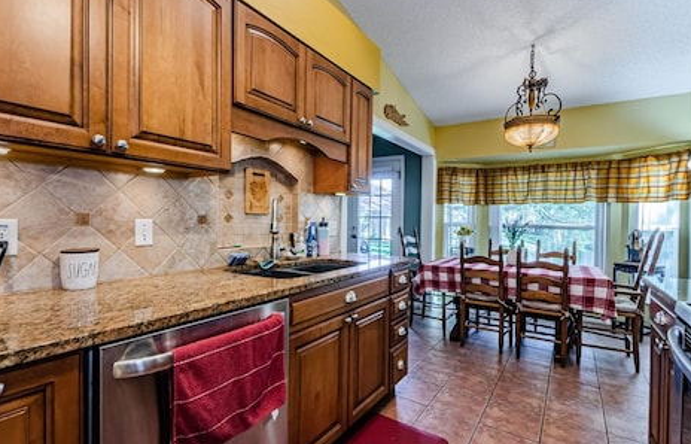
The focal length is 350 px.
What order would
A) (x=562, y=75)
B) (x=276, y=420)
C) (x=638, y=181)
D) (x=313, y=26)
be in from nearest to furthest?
(x=276, y=420), (x=313, y=26), (x=562, y=75), (x=638, y=181)

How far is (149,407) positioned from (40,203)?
0.84 metres

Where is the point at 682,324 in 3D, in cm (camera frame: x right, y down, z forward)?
(121, 36, 124)

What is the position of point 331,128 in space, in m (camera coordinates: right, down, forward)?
(-0.09, -0.59, 2.11)

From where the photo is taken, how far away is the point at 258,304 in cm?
127

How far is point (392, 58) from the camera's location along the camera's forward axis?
3.25m

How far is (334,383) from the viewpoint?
1707 mm

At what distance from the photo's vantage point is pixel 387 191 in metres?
5.21

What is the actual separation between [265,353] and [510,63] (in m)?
3.23

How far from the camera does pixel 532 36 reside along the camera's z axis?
8.81 feet

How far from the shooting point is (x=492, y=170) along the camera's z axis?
4670mm

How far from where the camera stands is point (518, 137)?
8.99 ft

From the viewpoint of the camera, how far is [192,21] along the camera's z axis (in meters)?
1.35

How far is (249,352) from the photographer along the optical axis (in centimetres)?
118

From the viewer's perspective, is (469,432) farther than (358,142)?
No

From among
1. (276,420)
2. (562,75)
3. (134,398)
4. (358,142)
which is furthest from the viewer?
(562,75)

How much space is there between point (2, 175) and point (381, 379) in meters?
1.99

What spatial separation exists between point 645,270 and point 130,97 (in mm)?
3978

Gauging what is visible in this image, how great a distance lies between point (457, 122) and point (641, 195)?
2.17 m

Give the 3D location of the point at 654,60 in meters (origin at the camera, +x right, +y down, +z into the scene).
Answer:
(2.63, -1.39, 2.80)

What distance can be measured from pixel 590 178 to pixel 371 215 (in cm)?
287

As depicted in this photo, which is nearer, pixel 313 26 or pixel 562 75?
pixel 313 26
